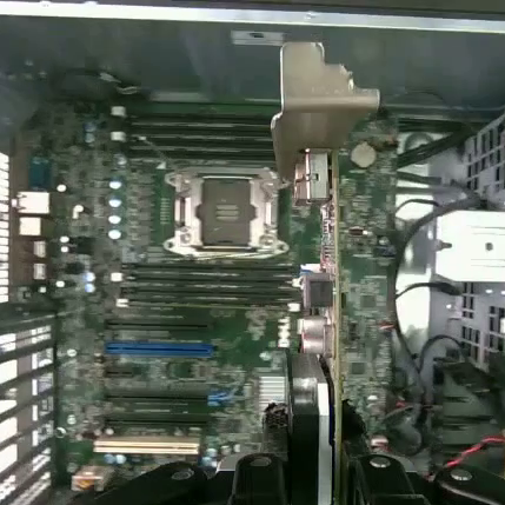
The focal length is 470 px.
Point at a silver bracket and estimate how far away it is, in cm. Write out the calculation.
Position in the image: (482, 246)
Opposite edges: (497, 212), (497, 281)
Span in pixels = 281 − 212 = 69 px
Physical span ≈ 4.8 cm
Distance = focal length × physical span / span in pixels = 470 × 4.8 / 69 = 32.7 cm
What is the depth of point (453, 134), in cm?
40.2
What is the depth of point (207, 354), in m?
0.391
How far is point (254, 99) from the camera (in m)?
0.380
